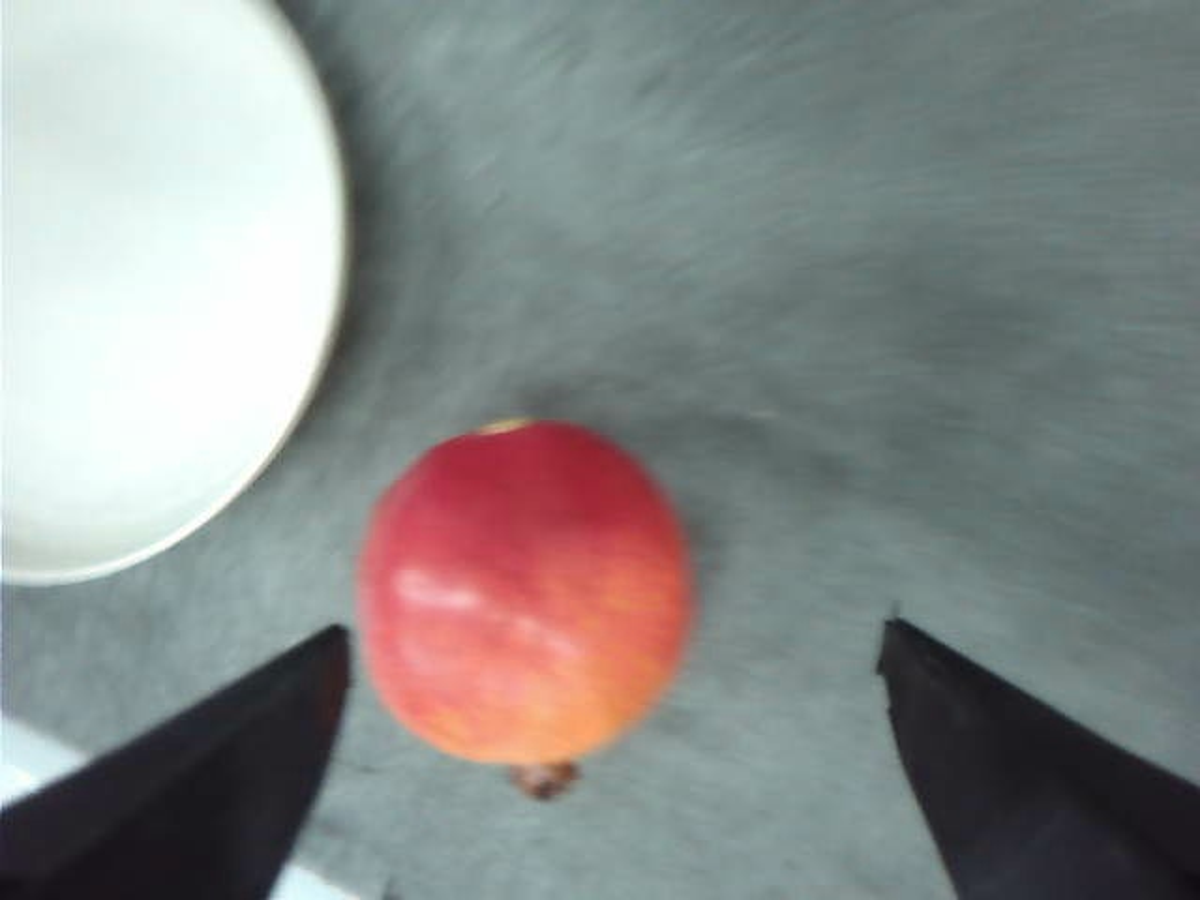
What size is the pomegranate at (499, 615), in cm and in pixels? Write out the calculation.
Physical size ≈ 7.5 cm
Endpoints: (392, 713), (649, 480)
Apparent size = √((649 − 392)² + (713 − 480)²) = 347 px
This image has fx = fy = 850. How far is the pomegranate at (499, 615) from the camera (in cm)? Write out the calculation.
Depth = focal length × physical size ÷ apparent size = 850 × 7.5 ÷ 347 = 18.4 cm
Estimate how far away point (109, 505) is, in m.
0.27
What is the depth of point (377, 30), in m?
0.26
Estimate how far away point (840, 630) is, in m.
0.23
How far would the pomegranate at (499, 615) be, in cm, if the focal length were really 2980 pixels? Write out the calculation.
Depth = focal length × physical size ÷ apparent size = 2980 × 7.5 ÷ 347 = 64.4 cm
